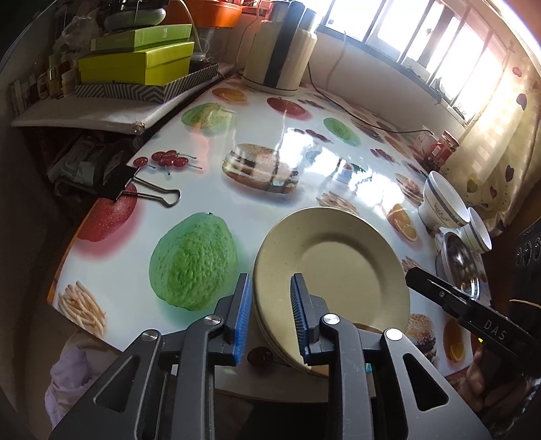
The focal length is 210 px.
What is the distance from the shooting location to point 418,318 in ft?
0.60

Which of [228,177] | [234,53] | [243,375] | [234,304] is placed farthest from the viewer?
[234,53]

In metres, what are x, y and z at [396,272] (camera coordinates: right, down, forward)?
(0.116, 0.041, 0.160)

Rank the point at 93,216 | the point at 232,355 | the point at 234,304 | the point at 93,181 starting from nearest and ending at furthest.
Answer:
the point at 232,355 → the point at 234,304 → the point at 93,216 → the point at 93,181

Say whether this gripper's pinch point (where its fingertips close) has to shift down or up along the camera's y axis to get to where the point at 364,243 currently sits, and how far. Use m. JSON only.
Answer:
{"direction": "up", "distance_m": 0.020}

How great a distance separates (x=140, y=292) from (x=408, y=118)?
0.88 meters

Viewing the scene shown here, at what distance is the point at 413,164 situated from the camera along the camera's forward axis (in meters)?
0.43

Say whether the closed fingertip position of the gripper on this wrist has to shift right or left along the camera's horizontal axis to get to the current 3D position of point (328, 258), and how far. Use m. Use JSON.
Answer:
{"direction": "right", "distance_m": 0.049}

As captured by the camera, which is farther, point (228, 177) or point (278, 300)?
point (228, 177)

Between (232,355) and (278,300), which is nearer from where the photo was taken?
(232,355)

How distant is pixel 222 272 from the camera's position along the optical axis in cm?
16.5

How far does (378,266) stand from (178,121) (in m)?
0.32

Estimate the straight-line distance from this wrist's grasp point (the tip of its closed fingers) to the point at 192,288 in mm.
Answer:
65

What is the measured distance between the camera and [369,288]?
15.8cm

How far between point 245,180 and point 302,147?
0.408 ft

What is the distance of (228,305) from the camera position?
0.293 feet

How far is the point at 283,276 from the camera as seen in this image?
0.14m

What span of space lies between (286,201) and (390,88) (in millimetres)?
656

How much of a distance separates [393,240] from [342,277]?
0.14m

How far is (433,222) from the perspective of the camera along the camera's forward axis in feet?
0.88

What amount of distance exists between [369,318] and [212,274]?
0.14 m

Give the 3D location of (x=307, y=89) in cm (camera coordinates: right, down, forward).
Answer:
(11.4, -40.7, 51.2)

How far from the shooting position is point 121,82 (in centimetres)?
25.5

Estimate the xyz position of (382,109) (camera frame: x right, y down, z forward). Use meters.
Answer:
(0.405, -0.418, 0.573)

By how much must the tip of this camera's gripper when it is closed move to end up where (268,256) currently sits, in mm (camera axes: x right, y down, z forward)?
(0, -15, 11)

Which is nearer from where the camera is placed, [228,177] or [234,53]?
[228,177]

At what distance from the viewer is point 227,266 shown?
169 millimetres
